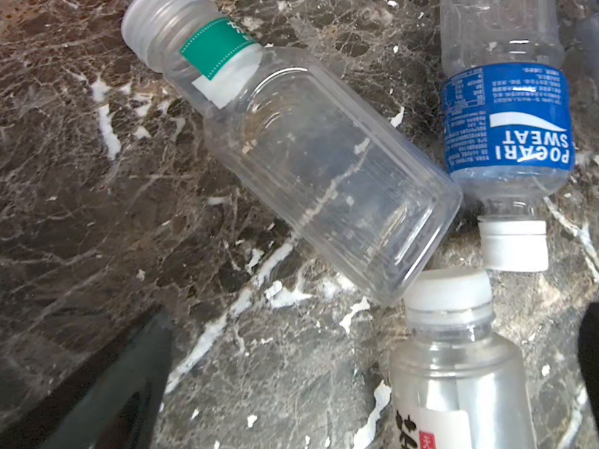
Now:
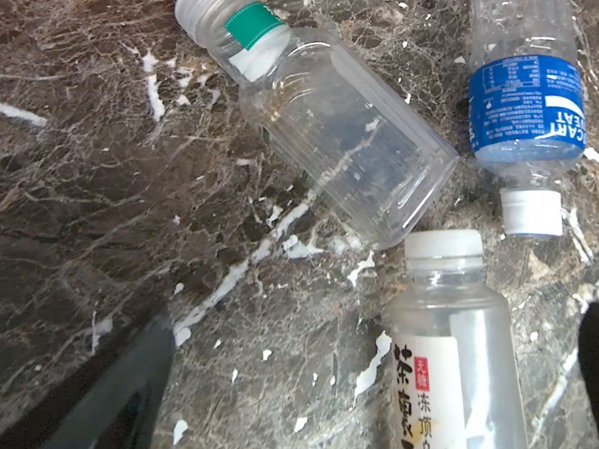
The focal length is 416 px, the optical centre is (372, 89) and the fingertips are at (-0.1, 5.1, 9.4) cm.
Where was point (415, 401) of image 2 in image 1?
out of view
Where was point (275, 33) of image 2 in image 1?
[243, 54]
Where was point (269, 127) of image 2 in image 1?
[240, 164]
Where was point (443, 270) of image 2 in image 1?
[448, 326]
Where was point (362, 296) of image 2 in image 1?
[357, 343]
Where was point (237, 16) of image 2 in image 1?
[196, 38]
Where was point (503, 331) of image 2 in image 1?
[517, 394]
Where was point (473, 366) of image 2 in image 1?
[486, 443]
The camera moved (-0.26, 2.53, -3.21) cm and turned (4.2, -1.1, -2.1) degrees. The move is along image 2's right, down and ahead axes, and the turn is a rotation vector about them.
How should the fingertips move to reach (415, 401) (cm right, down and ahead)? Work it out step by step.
Match in image 1: out of view, so can't triangulate
Depth by eye ≈ 17.9 cm
Right of the camera ≈ 1.9 cm
Down from the camera ≈ 12.6 cm
From the fingertips = (right, down, depth) − fingertips = (1.9, 12.6, 17.9) − (-0.1, 5.1, 9.4) = (2.0, 7.5, 8.5) cm
Between the fingers? no
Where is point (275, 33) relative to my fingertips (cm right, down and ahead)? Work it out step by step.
Match in image 1: (243, 54)
Lens distortion: small
Without the rotation = (243, 54) rotated by (-4.2, 1.1, 2.1) degrees = (253, 80)
Parallax in y = 80 − 33 = 47 px
Pixels from centre = 80 − 89 = -9 px
Depth = (focal length × move down − pixels from centre × move ahead) ÷ parallax = (416 × 2.53 − (-9) × (-3.21)) ÷ 47 = (1052.48 − 28.89) ÷ 47 = 1023.59 ÷ 47 = 21.8 cm
Right of the camera ≈ -5.1 cm
Down from the camera ≈ -2.7 cm
From the fingertips = (right, down, depth) − fingertips = (-5.1, -2.7, 21.8) − (-0.1, 5.1, 9.4) = (-5.0, -7.8, 12.4) cm
Between the fingers? no
